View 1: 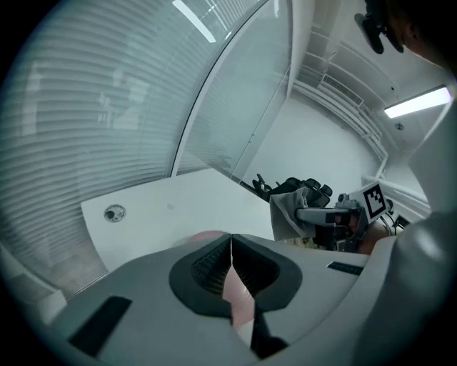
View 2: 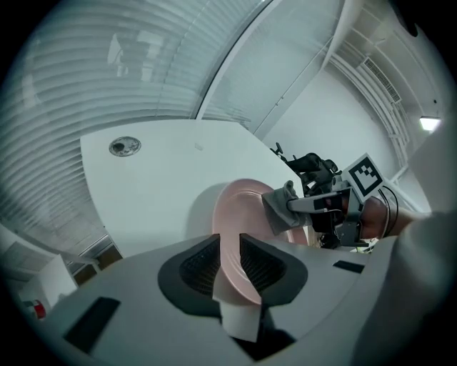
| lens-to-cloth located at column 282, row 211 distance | 216 mm. |
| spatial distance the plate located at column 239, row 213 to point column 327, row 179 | 2210 mm. |
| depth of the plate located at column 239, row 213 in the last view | 209 mm. |
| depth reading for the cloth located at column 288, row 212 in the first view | 200 mm. |
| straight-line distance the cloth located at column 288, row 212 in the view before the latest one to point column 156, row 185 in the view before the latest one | 462 mm. |
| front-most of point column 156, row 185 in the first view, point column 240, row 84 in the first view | Point column 156, row 185 in the first view. |
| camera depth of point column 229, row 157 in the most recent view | 334 mm. |
